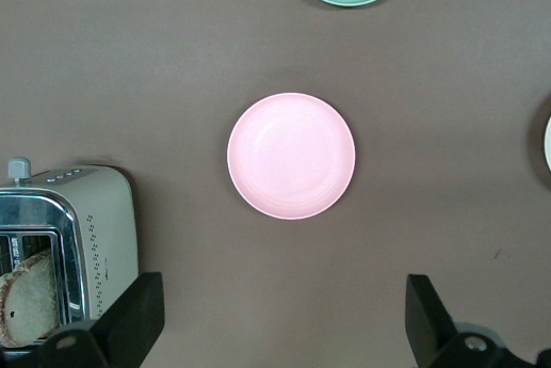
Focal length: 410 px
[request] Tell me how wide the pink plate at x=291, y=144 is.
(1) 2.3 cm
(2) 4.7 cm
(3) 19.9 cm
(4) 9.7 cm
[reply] 3
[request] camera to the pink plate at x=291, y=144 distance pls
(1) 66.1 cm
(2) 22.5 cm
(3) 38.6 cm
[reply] 1
